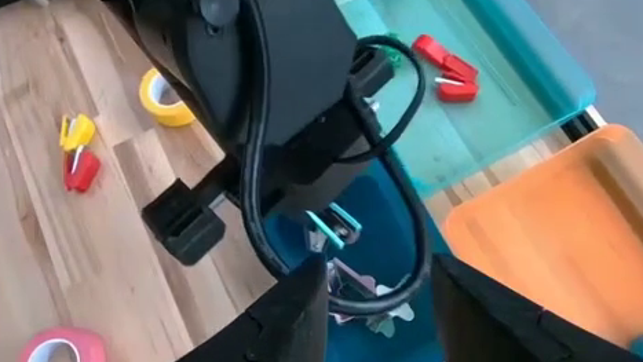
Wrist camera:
Measure how far pixel (548, 216) and pixel (504, 52) are from each other. (Unit: cm)
17.9
How far is pixel (448, 315) located from pixel (134, 207) (cm)?
40.3
Let me know the depth of pixel (510, 138). (Unit: cm)
43.8
Any idea how far pixel (580, 58) is from pixel (446, 314) (cm)?
164.3
Can you tell how far pixel (580, 58) is from the camera (cm)?
144.0
What's the additional depth of pixel (134, 207) compared with pixel (446, 314) (cm)?
34.5
Which is farther out, pixel (548, 216) or pixel (448, 315)?
pixel (548, 216)
What depth would a depth sensor at the camera report for pixel (504, 52) (cm)?
46.5
